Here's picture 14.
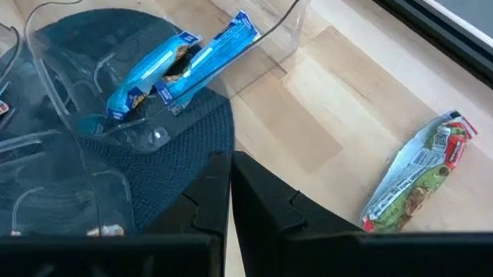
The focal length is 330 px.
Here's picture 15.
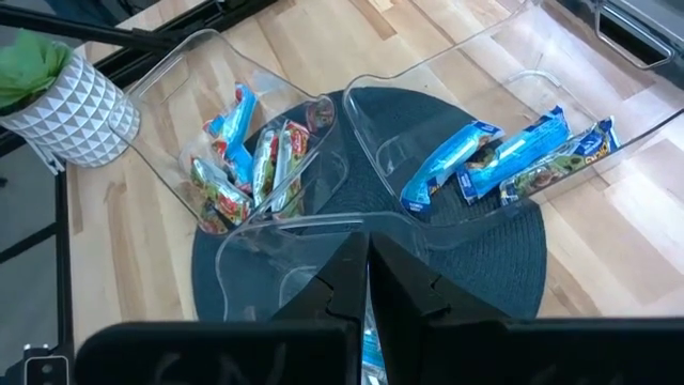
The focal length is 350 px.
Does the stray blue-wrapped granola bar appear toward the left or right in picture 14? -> left
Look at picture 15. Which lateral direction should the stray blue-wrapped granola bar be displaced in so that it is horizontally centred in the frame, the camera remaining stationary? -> left
